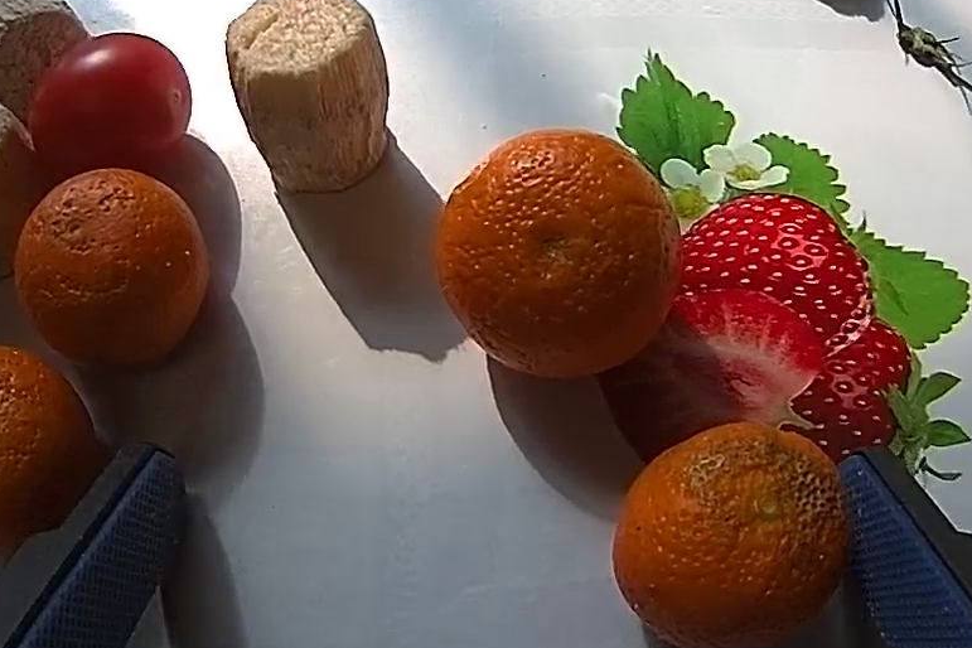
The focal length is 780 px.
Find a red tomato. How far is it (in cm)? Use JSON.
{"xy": [110, 104], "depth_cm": 12.3}
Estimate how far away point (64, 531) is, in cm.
8.1
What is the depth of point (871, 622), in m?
0.100
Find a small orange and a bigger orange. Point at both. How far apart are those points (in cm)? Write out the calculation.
Small orange: pixel (730, 536), depth ≈ 8.4 cm
Bigger orange: pixel (557, 252), depth ≈ 10.3 cm
Difference in the image plane ≈ 3.9 cm
Depth difference = 10.3 - 8.4 = 1.9 cm
Distance = sqrt(difference in the image plane^2 + depth difference^2) = sqrt(3.9^2 + 1.9^2) = 4.3 cm
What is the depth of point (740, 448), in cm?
9.2
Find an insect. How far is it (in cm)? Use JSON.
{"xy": [936, 47], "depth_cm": 16.3}
